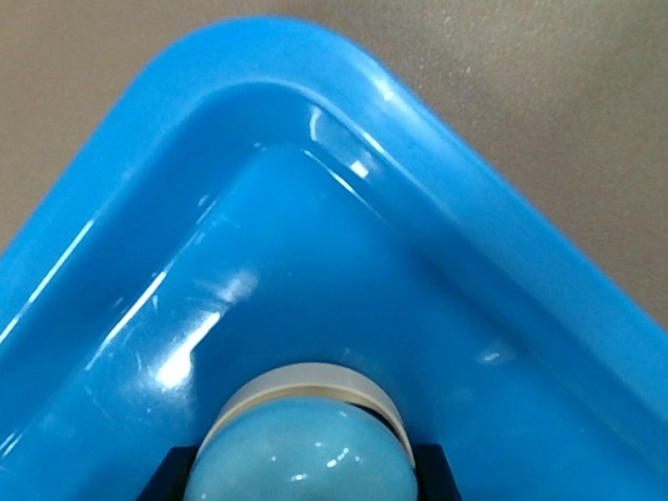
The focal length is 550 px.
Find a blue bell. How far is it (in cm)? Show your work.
Pixel: (299, 496)
Opposite edges: (186, 485), (417, 485)
Apparent size = 417 - 186 = 231 px
True size: about 5.3 cm
Distance from the camera = focal length * true size / apparent size = 550 * 5.3 / 231 = 12.6 cm
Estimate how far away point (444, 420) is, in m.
0.15
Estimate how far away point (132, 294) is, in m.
0.15
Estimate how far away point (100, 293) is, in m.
0.14
